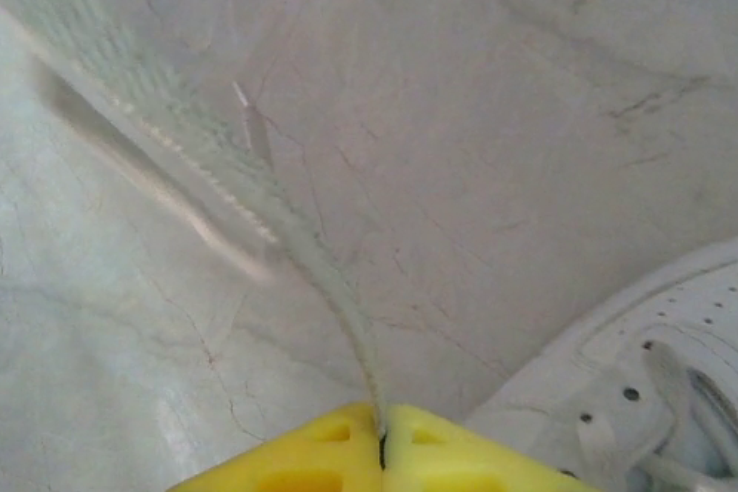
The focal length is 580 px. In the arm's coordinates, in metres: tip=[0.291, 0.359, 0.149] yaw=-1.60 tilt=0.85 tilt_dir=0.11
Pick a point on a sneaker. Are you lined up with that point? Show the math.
Sneaker: at (697, 397)
Going straight down, the gripper lands at: (439, 443)
Error right in the picture ~ 0.069 m
Error up in the picture ~ 0.009 m
Picture right, in the arm's axes = (cos(yaw), sin(yaw)) = (cos(-1.60), sin(-1.60)) = (-0.029, -1.000)
Picture up, in the arm's axes = (-sin(yaw), cos(yaw)) = (1.000, -0.029)
Move = error right * picture right + error up * picture up = 0.069 * (-0.029, -1.000) + 0.009 * (1.000, -0.029) = (0.007, -0.069) m
Target = tip + move = (0.291, 0.359) + (0.007, -0.069) = (0.298, 0.290) m
Length of the move = sqrt(0.007**2 + (-0.069)**2) = 0.069 m
Lined up (within 0.02 m)? 0.069 >= 0.02, so no
